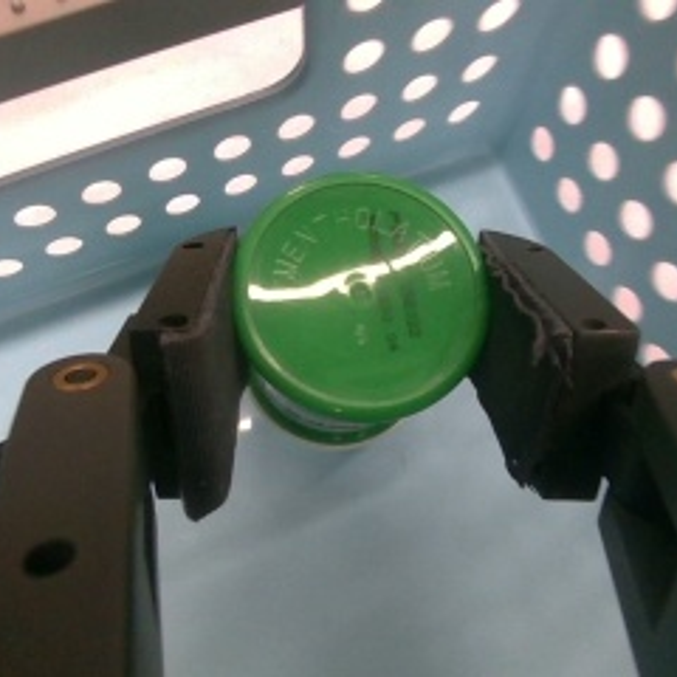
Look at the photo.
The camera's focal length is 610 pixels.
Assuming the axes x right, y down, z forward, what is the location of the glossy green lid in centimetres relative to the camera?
(0.6, -0.4, 9.0)

